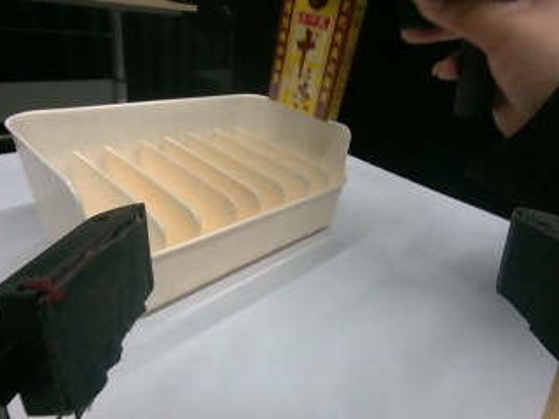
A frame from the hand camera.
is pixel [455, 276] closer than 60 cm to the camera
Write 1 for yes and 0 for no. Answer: 1
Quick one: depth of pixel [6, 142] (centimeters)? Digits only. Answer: 187.8
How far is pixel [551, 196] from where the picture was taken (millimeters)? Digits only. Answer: 230
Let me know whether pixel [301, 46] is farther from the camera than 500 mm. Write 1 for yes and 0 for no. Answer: 0
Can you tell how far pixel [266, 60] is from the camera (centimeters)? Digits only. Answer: 137.9
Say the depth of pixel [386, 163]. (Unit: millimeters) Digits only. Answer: 648
